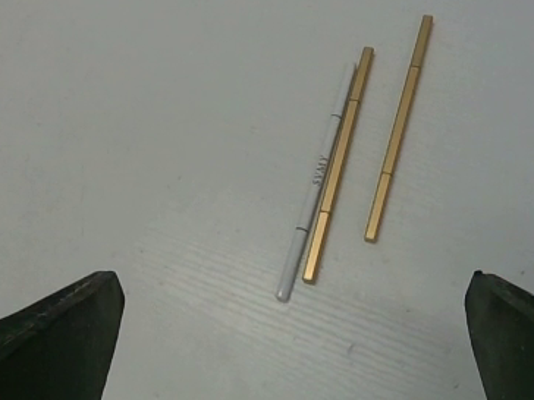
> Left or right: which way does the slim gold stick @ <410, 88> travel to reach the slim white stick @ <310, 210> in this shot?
left
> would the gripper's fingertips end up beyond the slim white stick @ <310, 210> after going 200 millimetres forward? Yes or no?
yes
